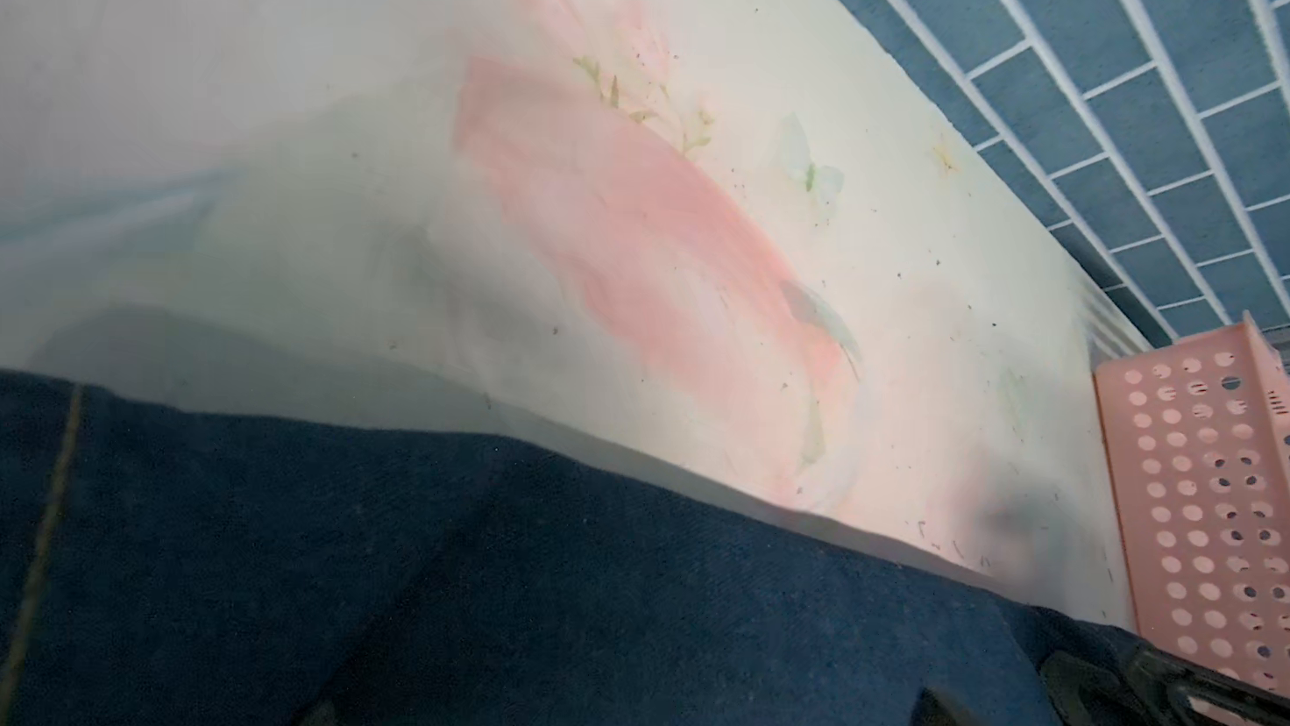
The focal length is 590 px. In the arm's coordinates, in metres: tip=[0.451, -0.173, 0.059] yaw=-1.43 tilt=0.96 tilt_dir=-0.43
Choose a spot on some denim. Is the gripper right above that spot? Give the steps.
Denim: at (529, 624)
Spot straight below the gripper: (507, 683)
Error right in the image ~ 0.006 m
Error up in the image ~ 0.010 m
Image right, in the arm's axes = (cos(yaw), sin(yaw)) = (cos(-1.43), sin(-1.43)) = (0.140, -0.990)
Image up, in the arm's axes = (-sin(yaw), cos(yaw)) = (0.990, 0.140)
Move = error right * image right + error up * image up = 0.006 * (0.140, -0.990) + 0.010 * (0.990, 0.140) = (0.011, -0.005) m
New position = tip + move = (0.451, -0.173) + (0.011, -0.005) = (0.462, -0.178) m
Length of the move = sqrt(0.011**2 + (-0.005)**2) = 0.012 m
Lined up (within 0.02 m)? 0.012 < 0.02, so yes
